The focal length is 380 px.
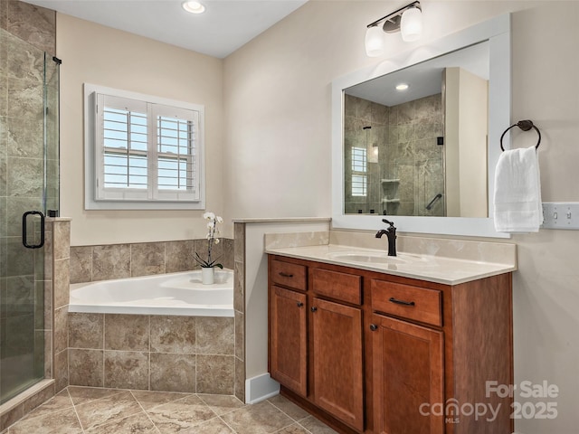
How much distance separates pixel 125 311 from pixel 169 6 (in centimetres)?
229

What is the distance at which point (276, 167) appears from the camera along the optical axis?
3191 millimetres

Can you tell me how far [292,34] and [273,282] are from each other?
6.51 feet

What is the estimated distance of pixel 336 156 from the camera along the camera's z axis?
8.53 ft

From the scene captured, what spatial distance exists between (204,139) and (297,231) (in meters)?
1.78

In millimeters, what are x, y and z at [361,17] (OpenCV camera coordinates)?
(465, -1290, 2439)

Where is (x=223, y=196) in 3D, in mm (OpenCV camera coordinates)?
(-676, -210, 3885)

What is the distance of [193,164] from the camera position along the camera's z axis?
3.65 metres

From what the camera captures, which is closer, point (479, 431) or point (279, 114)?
point (479, 431)

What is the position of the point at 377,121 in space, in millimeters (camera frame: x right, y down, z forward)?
(558, -603, 2385)

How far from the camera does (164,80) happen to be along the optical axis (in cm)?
352

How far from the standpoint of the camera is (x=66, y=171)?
3.04m

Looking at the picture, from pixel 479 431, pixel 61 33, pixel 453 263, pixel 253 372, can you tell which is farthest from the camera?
pixel 61 33

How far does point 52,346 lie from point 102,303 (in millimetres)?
388

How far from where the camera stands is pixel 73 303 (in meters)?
2.53

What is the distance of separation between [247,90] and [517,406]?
308cm

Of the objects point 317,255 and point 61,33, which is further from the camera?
point 61,33

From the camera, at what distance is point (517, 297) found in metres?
1.69

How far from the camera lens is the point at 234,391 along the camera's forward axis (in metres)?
2.35

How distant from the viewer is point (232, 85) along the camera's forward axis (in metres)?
3.73

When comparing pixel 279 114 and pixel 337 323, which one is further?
pixel 279 114

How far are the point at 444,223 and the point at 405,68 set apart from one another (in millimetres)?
927

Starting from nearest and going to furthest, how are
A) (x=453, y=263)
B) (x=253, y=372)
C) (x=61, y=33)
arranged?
(x=453, y=263)
(x=253, y=372)
(x=61, y=33)
